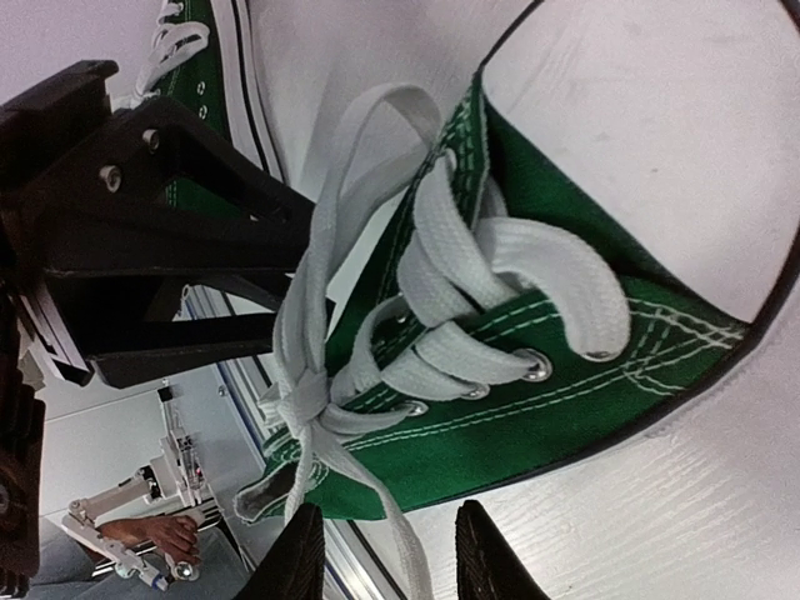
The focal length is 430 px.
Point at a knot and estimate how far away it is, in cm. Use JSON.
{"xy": [304, 405], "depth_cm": 10.3}
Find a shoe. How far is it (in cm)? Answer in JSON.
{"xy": [579, 278], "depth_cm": 6.4}
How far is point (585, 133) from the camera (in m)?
0.061
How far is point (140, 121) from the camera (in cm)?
10.5
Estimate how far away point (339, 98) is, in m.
0.178
